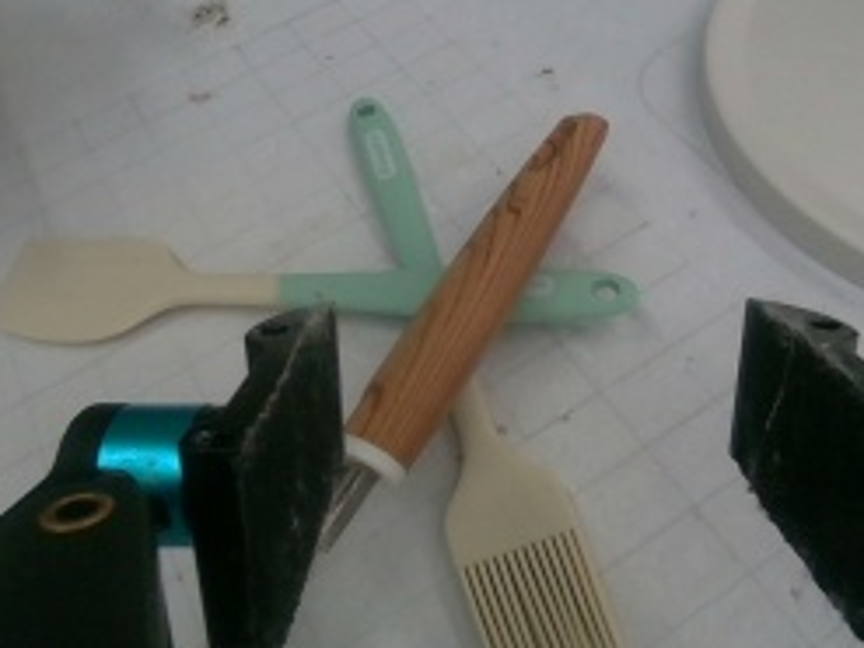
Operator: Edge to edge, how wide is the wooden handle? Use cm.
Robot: 1.8
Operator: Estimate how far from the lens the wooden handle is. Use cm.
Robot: 17.8
